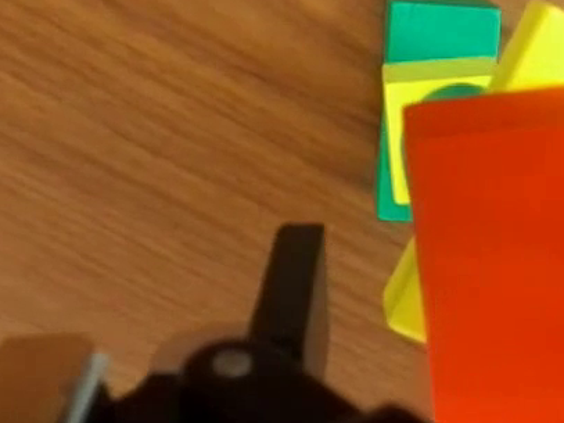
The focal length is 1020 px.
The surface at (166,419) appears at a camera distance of 5 inches.
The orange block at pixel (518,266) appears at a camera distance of 6 inches.
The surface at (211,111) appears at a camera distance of 12 inches.
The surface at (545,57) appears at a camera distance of 6 inches.
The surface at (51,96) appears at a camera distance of 12 inches.
